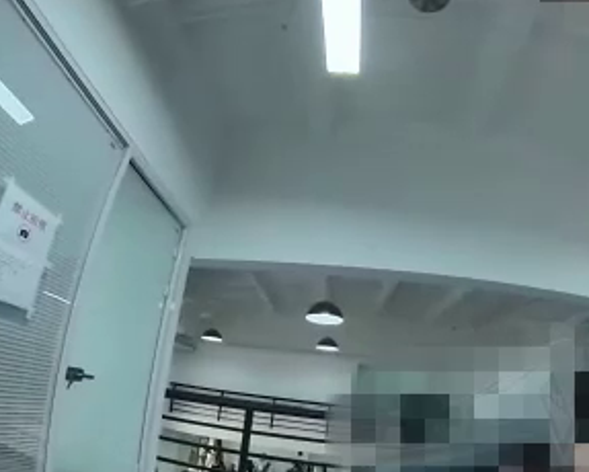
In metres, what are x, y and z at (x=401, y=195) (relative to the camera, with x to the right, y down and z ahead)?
(0.931, -0.377, 2.756)

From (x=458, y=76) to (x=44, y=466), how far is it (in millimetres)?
3935

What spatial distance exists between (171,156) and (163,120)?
27.6cm

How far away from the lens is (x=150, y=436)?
183.3cm

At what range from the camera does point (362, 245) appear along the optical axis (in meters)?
2.544

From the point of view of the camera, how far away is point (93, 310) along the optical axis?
1495 mm

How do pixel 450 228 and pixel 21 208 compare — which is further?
pixel 450 228

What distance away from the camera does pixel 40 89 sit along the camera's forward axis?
1.158 metres

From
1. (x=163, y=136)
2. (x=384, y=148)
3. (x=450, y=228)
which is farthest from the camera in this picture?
(x=384, y=148)

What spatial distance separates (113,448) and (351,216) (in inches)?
99.29

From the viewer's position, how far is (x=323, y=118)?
10.016 ft

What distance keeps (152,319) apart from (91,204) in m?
0.992

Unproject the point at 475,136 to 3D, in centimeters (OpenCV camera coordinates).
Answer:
(181.7, -110.7, 305.6)

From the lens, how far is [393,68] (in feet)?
8.667

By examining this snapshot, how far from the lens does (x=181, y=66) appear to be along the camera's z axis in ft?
8.082

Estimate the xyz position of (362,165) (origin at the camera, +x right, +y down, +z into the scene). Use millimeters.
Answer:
(618, -667, 2948)

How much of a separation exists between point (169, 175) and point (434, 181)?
223.9 centimetres

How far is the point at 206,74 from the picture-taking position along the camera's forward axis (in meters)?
2.673

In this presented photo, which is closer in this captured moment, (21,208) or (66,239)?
(21,208)

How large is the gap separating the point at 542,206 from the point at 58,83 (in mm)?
3721

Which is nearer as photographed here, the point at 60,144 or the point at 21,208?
the point at 21,208

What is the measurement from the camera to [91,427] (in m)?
1.314

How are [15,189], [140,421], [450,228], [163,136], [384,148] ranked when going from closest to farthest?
[15,189], [140,421], [163,136], [450,228], [384,148]
